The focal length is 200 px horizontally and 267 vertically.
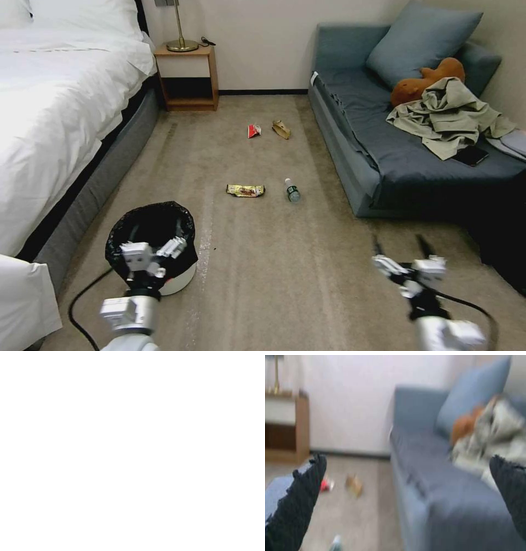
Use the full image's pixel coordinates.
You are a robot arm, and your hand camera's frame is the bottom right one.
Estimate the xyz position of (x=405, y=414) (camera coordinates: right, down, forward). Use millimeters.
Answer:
(91, -265, 1927)

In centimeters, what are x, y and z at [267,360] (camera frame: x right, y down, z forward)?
(-119.2, -64.3, 189.6)

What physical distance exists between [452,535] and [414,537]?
0.120 meters

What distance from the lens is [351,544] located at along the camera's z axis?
95.6cm

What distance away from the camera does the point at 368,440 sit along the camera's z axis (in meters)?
2.092

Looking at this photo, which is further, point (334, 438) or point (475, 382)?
point (334, 438)

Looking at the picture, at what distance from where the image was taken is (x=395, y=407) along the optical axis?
75.85 inches

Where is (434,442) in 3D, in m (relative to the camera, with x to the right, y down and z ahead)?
(0.266, -0.049, 1.374)

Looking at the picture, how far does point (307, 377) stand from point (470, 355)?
1599 mm

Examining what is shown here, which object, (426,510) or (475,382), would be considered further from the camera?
(475,382)

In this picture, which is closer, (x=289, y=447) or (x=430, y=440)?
(x=430, y=440)

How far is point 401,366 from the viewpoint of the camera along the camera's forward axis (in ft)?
6.593

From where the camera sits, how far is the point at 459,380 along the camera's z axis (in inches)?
66.02

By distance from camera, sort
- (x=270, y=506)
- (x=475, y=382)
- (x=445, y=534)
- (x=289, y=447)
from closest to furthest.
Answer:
(x=270, y=506), (x=445, y=534), (x=475, y=382), (x=289, y=447)

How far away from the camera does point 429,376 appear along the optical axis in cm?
204.3

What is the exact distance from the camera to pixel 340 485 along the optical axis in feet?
4.937

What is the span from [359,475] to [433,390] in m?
0.911

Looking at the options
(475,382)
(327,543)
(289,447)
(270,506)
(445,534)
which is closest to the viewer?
(270,506)

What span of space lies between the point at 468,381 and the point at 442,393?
42.3cm

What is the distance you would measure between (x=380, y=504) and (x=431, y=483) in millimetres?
675

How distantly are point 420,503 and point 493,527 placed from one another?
22.5 cm

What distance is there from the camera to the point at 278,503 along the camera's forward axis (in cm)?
7.5

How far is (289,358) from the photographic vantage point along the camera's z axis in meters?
1.917
